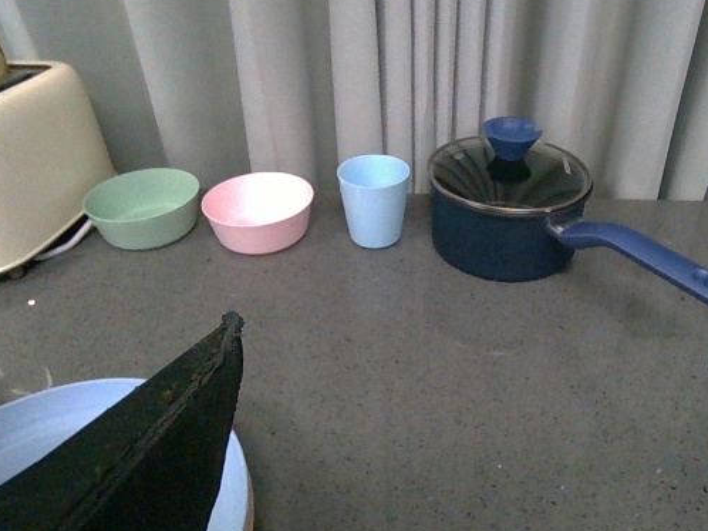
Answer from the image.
gripper-frame in-plane end effector move to the blue plate at pixel (36, 432) ... 272 mm to the left / 248 mm down
camera-to-blue plate at pixel (36, 432) distance ... 379 mm
